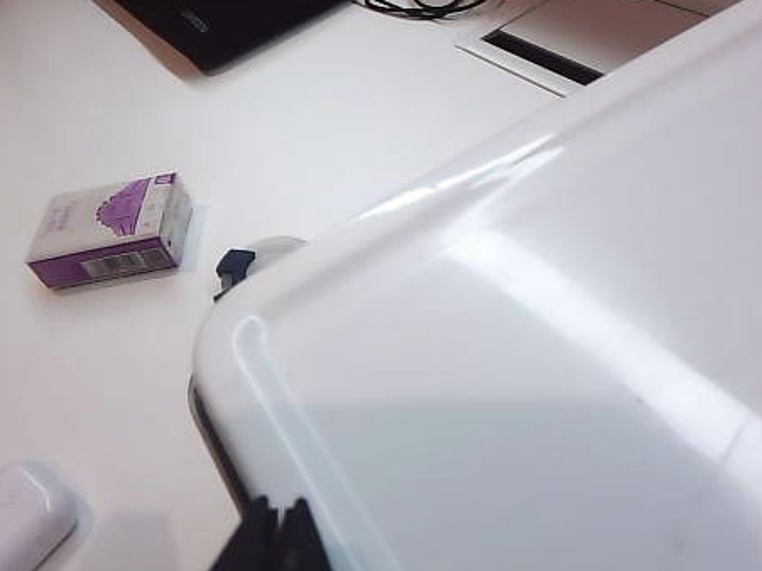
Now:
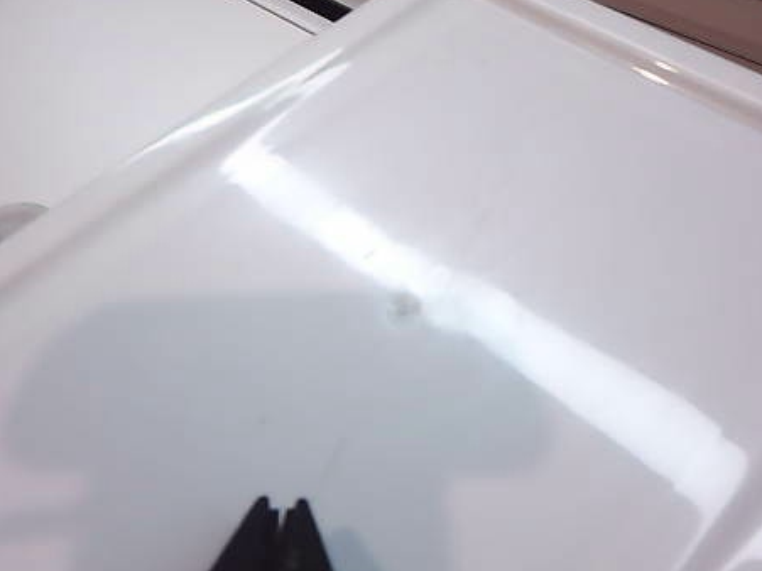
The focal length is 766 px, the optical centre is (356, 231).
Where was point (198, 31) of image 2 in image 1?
[450, 93]
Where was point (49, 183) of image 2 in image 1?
[308, 222]
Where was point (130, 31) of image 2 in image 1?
[386, 92]
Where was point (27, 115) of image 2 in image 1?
[290, 162]
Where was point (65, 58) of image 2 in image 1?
[325, 114]
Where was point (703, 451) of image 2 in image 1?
out of view
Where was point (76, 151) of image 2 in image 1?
[333, 195]
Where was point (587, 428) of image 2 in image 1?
out of view
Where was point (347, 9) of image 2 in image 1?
[602, 76]
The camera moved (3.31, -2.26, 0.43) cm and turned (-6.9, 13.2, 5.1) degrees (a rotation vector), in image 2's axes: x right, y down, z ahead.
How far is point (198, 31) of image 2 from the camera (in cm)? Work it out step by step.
In image 1: (450, 93)
Lens distortion: small
Without the rotation = (450, 93) rotated by (6.9, -13.2, -5.1) degrees = (256, -5)
Parallax in x = 256 - 198 = 58 px
Pixels from centre = 256 - 356 = -100 px
Depth = (focal length * move right - pixels from centre * move ahead) / parallax = (766 * 3.31 - (-100) * 0.43) / 58 = (2535.46 - (-43)) / 58 = 2578.46 / 58 = 44.5 cm
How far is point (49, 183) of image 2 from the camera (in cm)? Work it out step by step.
In image 1: (308, 222)
Lens distortion: small
Without the rotation = (308, 222) rotated by (6.9, -13.2, -5.1) degrees = (119, 139)
Parallax in x = 119 - 49 = 70 px
Pixels from centre = 119 - 356 = -237 px
Depth = (focal length * move right - pixels from centre * move ahead) / parallax = (766 * 3.31 - (-237) * 0.43) / 70 = (2535.46 - (-101.91)) / 70 = 2637.37 / 70 = 37.7 cm
